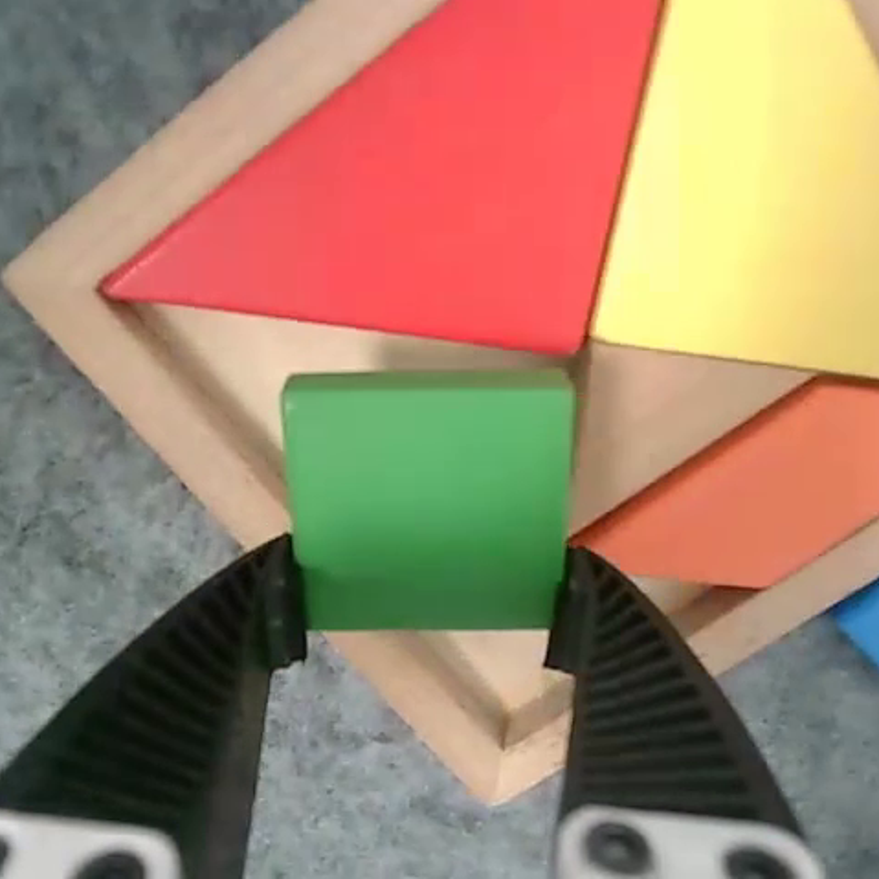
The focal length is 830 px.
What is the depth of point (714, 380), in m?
0.12
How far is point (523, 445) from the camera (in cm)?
10.9
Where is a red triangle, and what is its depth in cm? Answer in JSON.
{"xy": [422, 173], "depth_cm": 11.4}
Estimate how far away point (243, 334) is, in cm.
12.8
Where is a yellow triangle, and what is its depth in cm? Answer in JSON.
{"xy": [769, 199], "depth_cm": 11.5}
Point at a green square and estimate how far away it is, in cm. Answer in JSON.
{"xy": [430, 492], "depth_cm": 11.1}
